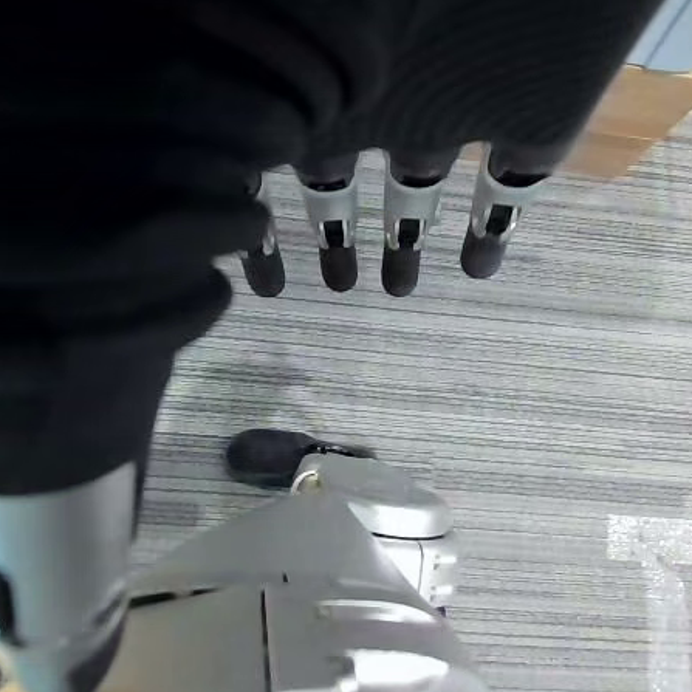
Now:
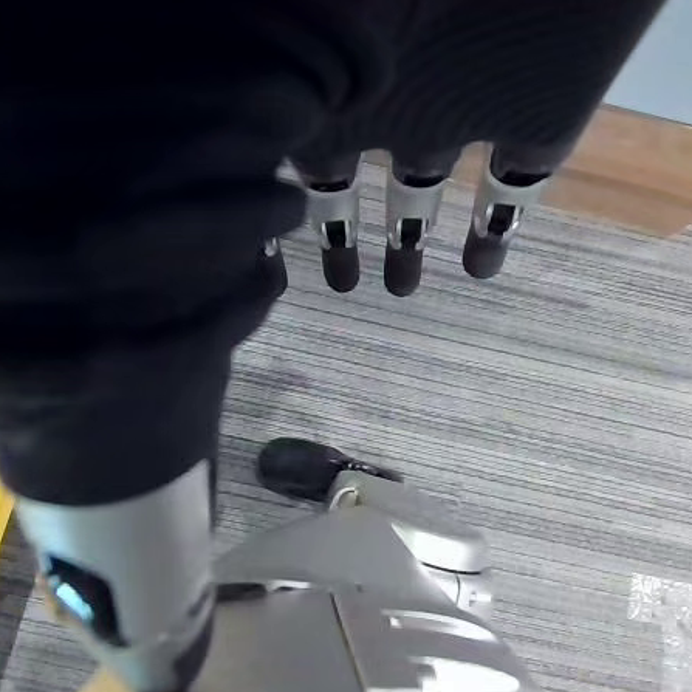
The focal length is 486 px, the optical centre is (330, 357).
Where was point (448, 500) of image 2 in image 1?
[421, 469]
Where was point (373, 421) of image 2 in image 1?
[339, 401]
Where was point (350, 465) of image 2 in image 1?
[319, 448]
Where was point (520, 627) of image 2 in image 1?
[505, 582]
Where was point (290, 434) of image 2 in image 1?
[256, 425]
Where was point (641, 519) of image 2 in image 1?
[612, 462]
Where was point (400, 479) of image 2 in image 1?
[371, 455]
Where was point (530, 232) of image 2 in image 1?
hidden
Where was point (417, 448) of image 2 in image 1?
[385, 422]
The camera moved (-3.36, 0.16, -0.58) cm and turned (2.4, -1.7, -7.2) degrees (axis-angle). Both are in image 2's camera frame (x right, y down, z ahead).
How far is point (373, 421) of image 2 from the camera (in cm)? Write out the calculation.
Same point in image 1: (339, 401)
Lens distortion: small
Corrected for the turn = (339, 401) rotated by (-2.4, 1.7, 7.2) degrees = (347, 423)
Shift in x = 347 − 373 = -26 px
Pixels from centre = 347 − 330 = 17 px
Depth = (focal length × move right − pixels from centre × move ahead) / shift = (486 × (-3.36) − 17 × (-0.58)) / (-26) = (-1632.96 − (-9.86)) / (-26) = -1623.1 / (-26) = 62.4 cm
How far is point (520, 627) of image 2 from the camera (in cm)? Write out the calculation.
Same point in image 1: (505, 582)
Lens distortion: small
Corrected for the turn = (505, 582) rotated by (-2.4, 1.7, 7.2) degrees = (493, 632)
Shift in x = 493 − 520 = -27 px
Pixels from centre = 493 − 330 = 163 px
Depth = (focal length × move right − pixels from centre × move ahead) / shift = (486 × (-3.36) − 163 × (-0.58)) / (-27) = (-1632.96 − (-94.54)) / (-27) = -1538.42 / (-27) = 57.0 cm
